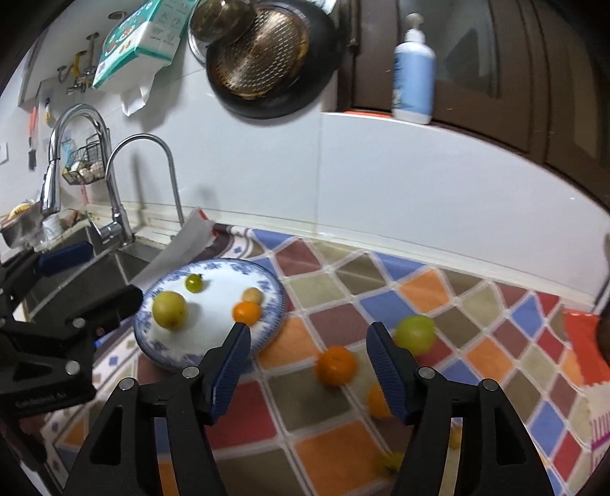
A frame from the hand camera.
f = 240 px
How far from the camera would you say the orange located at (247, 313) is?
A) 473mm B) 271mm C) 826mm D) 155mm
B
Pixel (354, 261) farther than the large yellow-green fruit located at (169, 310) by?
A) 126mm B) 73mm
A
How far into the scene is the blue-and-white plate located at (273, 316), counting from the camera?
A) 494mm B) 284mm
B
